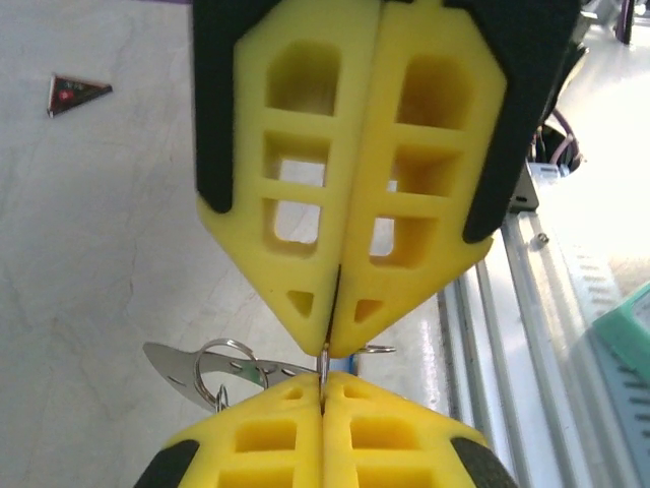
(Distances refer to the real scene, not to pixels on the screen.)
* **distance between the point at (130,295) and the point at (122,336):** 3.2 centimetres
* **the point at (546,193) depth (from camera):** 38.9 centimetres
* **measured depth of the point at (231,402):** 25.9 centimetres
